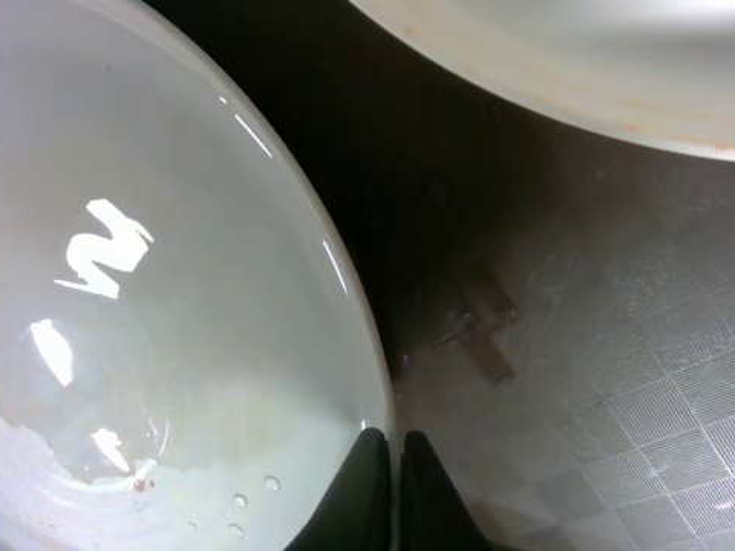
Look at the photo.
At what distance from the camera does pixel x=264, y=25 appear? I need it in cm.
9.4 centimeters
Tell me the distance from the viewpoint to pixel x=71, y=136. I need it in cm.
11.2 centimeters
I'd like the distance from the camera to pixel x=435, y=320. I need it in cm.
10.3 centimeters
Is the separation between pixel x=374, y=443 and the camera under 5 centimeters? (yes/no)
No
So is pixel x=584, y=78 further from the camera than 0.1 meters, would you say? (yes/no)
No
